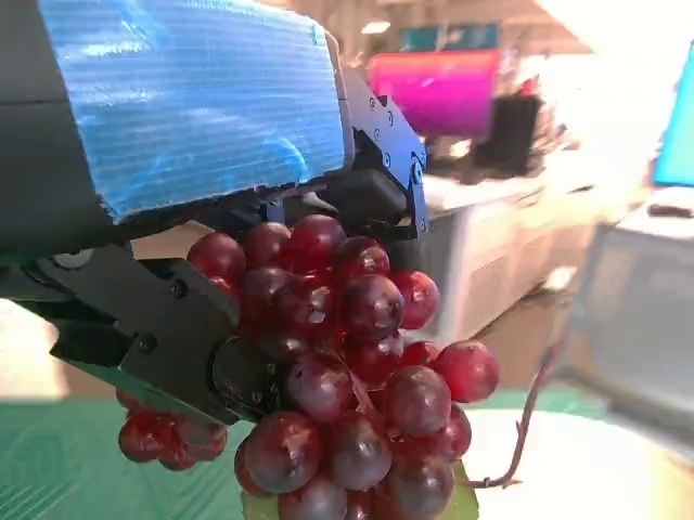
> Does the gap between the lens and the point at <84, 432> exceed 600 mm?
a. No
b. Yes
a
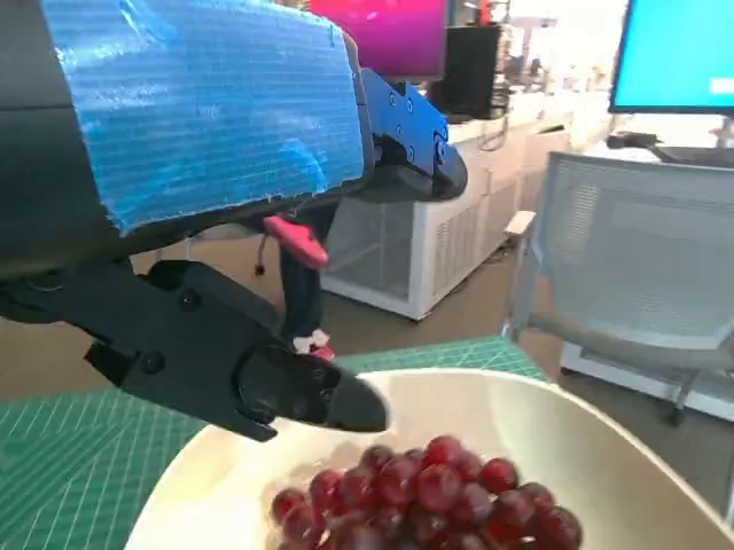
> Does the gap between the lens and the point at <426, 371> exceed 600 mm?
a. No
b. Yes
a
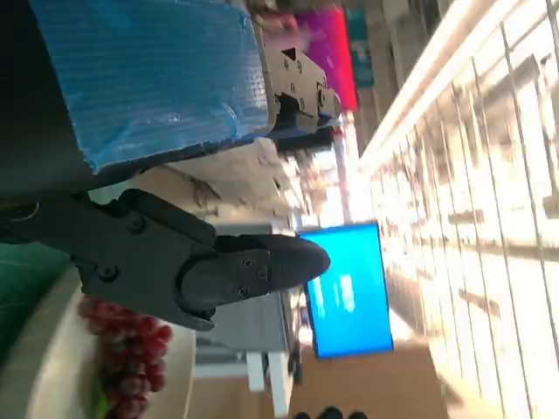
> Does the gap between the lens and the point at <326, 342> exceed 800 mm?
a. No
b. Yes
b
